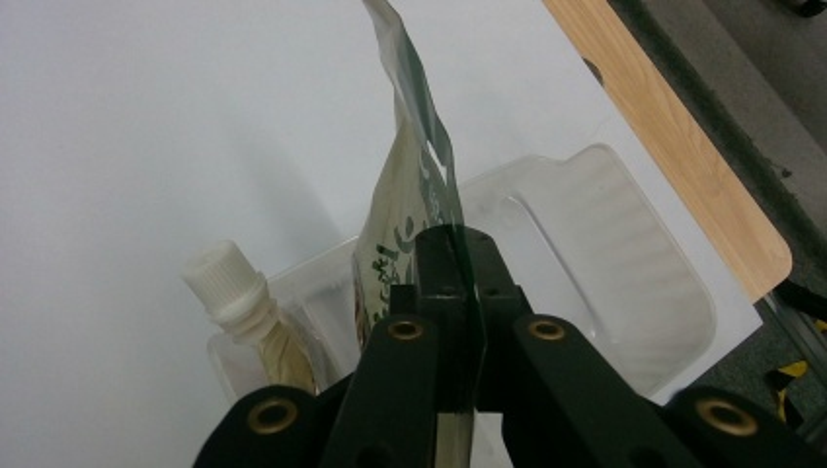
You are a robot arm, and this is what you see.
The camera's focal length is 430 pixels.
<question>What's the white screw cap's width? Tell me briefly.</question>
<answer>Probably around 1.8cm.</answer>
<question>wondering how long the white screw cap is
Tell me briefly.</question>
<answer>Roughly 2.9cm at its longest.</answer>
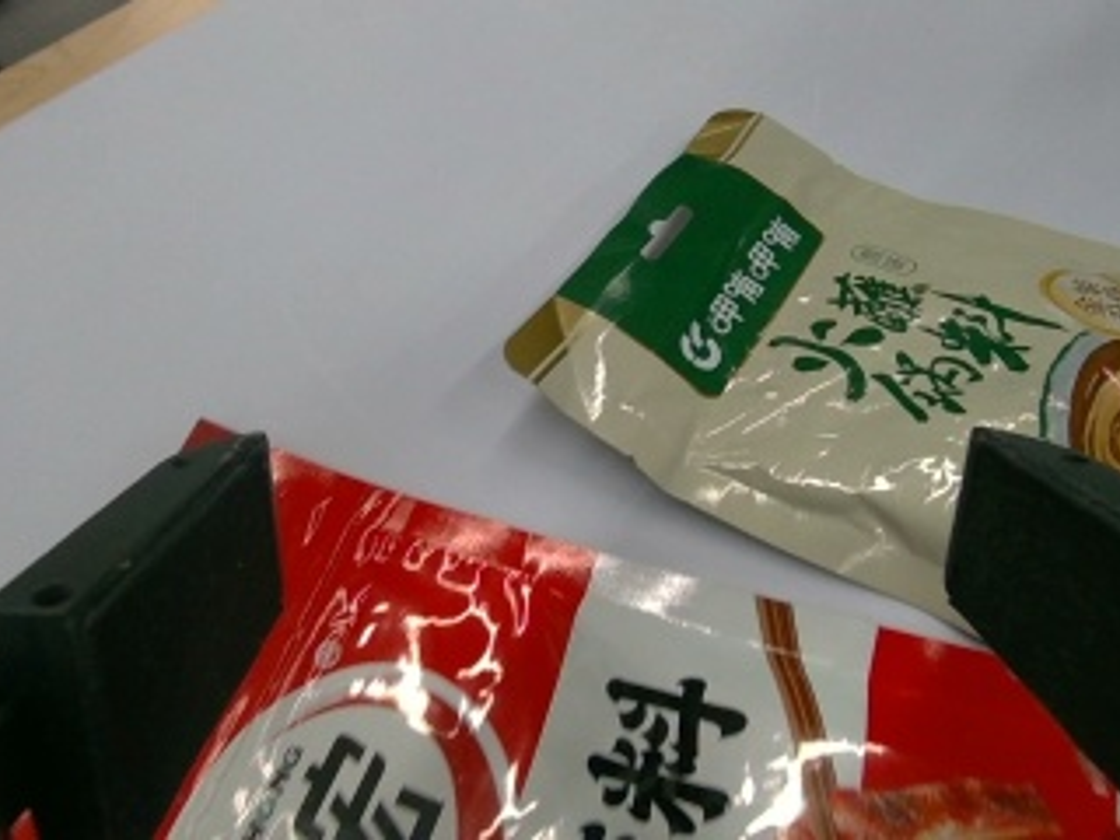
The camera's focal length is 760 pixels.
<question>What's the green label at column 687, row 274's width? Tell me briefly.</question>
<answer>Probably around 4.8cm.</answer>
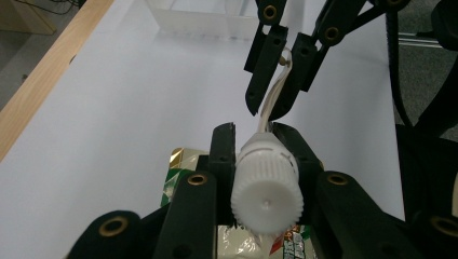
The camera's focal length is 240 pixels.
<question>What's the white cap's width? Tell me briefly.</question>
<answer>Probably around 2.0cm.</answer>
